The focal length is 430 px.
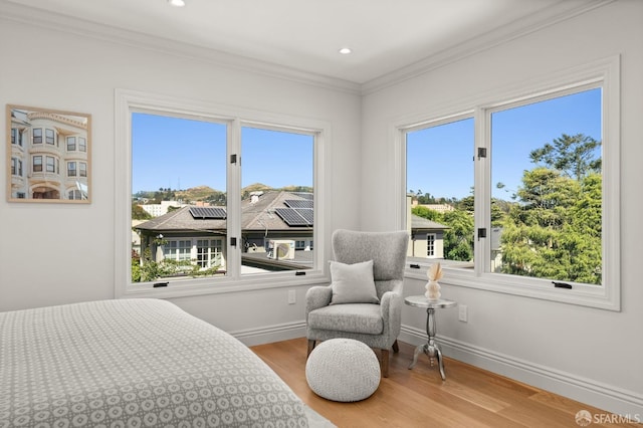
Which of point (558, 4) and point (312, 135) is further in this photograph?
point (312, 135)

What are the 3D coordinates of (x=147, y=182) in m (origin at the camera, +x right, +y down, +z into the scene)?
(-1.43, -0.26, 3.50)

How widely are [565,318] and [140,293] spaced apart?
304 cm

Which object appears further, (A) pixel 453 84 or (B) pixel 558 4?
(A) pixel 453 84

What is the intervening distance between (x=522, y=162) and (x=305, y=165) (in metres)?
2.03

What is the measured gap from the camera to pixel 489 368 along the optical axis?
320 cm

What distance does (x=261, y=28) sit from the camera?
316 cm

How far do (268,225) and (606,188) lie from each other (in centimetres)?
271

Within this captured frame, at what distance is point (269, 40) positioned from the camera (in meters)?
3.38

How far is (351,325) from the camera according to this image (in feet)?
10.2

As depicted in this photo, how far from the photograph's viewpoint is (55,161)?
298 centimetres

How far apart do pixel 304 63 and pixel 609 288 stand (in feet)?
9.58

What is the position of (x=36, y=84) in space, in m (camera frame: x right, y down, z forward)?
(-1.95, -0.88, 2.91)

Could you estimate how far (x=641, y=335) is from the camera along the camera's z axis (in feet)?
7.98

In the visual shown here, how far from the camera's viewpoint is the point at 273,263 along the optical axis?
13.5ft

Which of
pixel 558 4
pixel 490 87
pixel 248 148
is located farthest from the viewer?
pixel 248 148

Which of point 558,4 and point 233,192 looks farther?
point 233,192

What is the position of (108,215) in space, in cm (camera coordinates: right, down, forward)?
(-158, 1, 316)

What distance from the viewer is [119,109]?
3.19 meters

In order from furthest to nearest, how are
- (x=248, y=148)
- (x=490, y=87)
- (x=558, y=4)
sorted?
1. (x=248, y=148)
2. (x=490, y=87)
3. (x=558, y=4)

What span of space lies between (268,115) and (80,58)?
5.02ft

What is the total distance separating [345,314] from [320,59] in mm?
2211

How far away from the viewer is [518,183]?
127 inches
